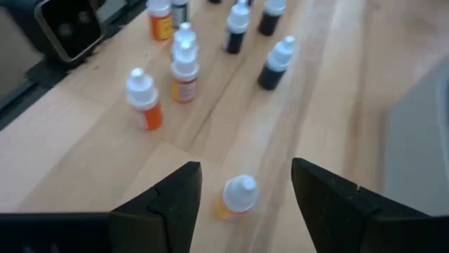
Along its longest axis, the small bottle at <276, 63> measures 5 centimeters.
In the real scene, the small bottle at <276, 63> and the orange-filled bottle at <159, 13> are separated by 10 centimeters, point to point.
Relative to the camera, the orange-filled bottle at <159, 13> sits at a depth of 19 centimeters.
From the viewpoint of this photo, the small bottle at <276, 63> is 18 centimeters away.
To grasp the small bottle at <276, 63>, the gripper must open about 2 centimeters.
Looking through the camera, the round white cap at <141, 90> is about 13 centimeters away.
